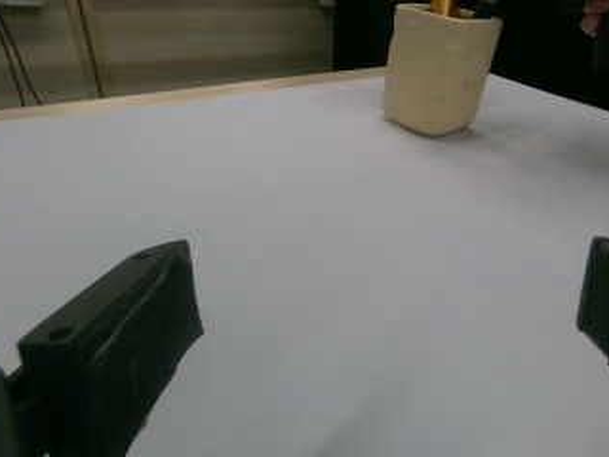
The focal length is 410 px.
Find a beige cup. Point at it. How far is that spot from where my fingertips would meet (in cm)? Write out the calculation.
Where the fingertips would meet: at (382, 256), depth ≈ 11.4 cm
Beige cup: at (442, 46), depth ≈ 35.9 cm
Ahead = object depth − fingertip depth = 35.9 − 11.4 = 24.5 cm
Right of the fingertips ≈ 7.4 cm
Down from the fingertips ≈ -16.7 cm
Total distance = √(ahead² + right² + down²) = √(24.5² + 7.4² + (-16.7)²) = 30.6 cm
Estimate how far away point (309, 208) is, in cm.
28.4
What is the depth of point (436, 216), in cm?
29.2
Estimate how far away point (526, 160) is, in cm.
39.2
